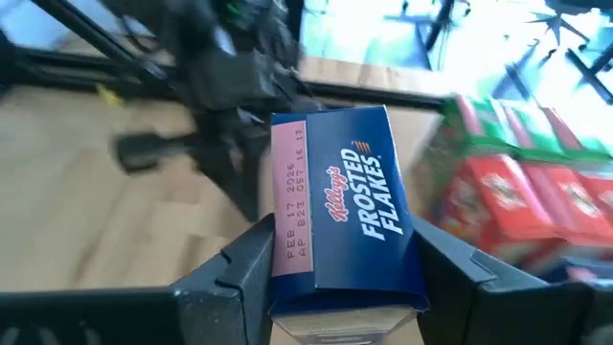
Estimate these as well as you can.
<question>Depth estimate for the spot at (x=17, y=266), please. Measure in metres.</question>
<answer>0.308 metres</answer>
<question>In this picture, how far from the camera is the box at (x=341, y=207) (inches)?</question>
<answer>3.6 inches</answer>
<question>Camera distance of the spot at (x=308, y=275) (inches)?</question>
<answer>3.2 inches</answer>
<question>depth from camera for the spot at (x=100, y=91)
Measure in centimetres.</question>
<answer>47.6 centimetres</answer>
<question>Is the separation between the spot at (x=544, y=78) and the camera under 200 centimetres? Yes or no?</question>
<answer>No</answer>
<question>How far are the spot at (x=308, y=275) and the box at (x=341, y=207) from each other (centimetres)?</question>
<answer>2.2 centimetres</answer>
